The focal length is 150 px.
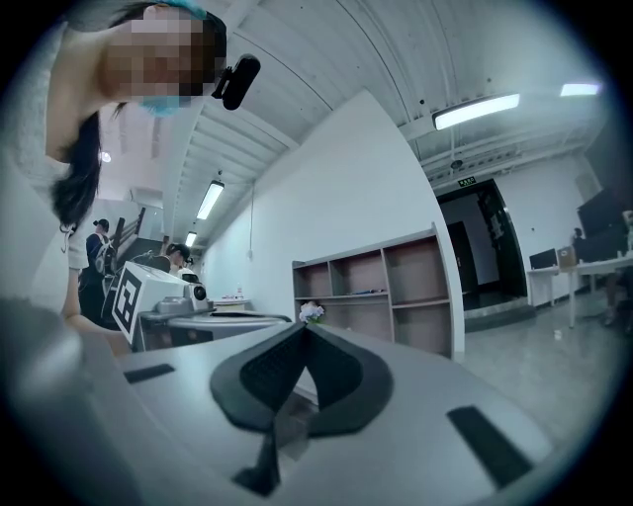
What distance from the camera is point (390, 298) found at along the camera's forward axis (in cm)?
58.1

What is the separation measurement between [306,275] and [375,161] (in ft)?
2.982

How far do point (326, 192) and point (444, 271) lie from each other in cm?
90.5

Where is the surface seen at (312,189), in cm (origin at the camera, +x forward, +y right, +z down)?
(119.6, -2.6, -52.3)

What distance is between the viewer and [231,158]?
162.9 cm

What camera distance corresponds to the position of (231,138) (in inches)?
53.34

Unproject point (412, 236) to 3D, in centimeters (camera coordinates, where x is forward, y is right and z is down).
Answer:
(55.3, 40.4, -6.2)

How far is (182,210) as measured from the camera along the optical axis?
7.856 ft

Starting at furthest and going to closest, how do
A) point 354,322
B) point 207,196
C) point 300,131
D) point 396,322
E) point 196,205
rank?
point 196,205 → point 207,196 → point 300,131 → point 354,322 → point 396,322

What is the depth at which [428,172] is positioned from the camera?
196.1cm

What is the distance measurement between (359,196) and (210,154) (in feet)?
6.355

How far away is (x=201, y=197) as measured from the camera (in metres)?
2.187

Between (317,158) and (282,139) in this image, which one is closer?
(317,158)

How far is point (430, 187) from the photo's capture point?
640 mm

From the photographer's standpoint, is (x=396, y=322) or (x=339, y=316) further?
(x=339, y=316)

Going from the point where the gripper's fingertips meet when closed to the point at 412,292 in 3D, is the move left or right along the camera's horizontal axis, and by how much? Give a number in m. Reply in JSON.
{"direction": "right", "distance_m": 0.467}

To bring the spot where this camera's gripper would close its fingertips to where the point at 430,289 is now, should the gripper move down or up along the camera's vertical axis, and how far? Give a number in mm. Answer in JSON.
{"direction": "down", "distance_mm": 116}

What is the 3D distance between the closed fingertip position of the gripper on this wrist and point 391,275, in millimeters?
666

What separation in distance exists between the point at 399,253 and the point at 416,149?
1925 millimetres

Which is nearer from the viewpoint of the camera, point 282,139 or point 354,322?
point 354,322

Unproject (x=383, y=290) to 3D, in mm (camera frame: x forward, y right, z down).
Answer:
(689, 336, 189)

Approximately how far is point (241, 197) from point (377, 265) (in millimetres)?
2373

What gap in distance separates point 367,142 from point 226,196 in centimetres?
236.8

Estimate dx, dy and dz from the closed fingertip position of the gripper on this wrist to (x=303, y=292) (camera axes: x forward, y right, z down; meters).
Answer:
(0.898, -0.075, 0.224)

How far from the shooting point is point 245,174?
6.359ft

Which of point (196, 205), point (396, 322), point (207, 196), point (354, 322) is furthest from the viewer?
point (196, 205)

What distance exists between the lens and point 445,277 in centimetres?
46.7
